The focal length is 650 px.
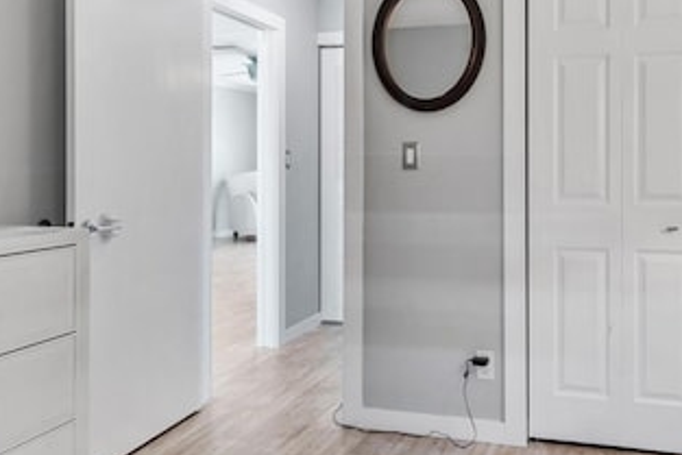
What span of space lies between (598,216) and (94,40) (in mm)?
2045

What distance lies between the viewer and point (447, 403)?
283 cm

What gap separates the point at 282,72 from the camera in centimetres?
422

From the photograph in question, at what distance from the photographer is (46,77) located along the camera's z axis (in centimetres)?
263

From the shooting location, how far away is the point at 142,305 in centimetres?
288

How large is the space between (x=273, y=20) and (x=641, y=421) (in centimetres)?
304

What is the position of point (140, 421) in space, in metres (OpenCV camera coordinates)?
(-0.79, 0.77, 2.90)

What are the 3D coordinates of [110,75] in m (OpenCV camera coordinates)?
(-0.86, -0.59, 2.61)

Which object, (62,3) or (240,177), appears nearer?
(62,3)

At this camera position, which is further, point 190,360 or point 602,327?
point 190,360

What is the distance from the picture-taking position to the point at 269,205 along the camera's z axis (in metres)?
4.25

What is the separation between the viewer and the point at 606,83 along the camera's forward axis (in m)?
2.43

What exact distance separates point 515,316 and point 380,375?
68cm

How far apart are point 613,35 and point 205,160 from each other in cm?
193

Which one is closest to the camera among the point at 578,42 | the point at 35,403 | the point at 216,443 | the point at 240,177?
the point at 35,403

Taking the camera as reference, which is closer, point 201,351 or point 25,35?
point 25,35

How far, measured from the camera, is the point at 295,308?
4.52 meters

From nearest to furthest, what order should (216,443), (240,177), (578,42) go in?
1. (578,42)
2. (216,443)
3. (240,177)

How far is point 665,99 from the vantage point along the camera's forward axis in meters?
2.35

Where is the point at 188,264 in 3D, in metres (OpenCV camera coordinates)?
(-0.67, 0.15, 3.13)

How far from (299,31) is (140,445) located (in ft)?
8.91

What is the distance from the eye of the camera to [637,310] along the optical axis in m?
2.49

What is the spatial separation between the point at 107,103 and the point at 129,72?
0.18 meters
